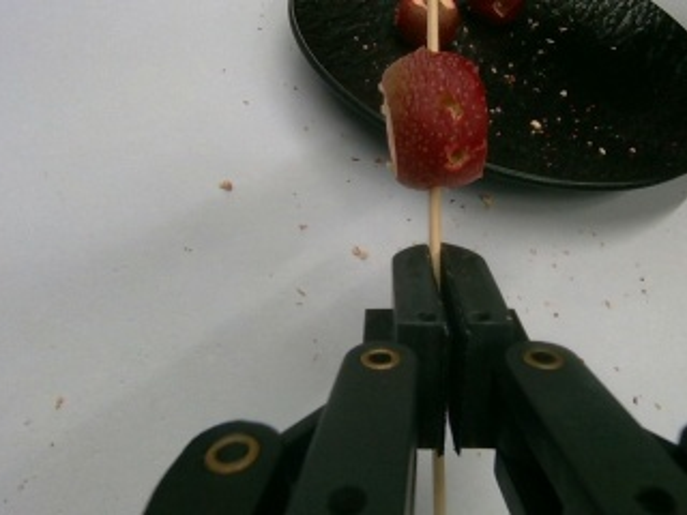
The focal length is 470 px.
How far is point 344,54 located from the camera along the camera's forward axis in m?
0.19

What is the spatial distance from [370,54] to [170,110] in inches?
3.40

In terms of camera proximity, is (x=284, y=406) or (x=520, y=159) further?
(x=520, y=159)

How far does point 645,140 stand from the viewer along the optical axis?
0.608 feet

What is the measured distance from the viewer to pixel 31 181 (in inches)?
6.55

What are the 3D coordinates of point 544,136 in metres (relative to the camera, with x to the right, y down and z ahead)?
(0.084, -0.051, 0.187)

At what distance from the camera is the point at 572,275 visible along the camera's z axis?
0.16 m

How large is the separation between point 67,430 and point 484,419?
0.10 meters

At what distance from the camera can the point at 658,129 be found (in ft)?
0.63

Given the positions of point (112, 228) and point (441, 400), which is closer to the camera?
point (441, 400)

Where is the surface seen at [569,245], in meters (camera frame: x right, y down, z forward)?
(0.086, -0.005, 0.169)

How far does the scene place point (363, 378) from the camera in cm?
6.7

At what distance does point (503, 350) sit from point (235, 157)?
13.7 cm

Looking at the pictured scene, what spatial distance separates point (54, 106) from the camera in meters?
0.19

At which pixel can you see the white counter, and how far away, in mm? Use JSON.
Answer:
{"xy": [125, 215], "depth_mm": 161}

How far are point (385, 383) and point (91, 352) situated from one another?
0.10 m

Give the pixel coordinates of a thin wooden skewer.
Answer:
[432, 219]

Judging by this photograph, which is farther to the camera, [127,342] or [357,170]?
[357,170]

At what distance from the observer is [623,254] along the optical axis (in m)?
0.17
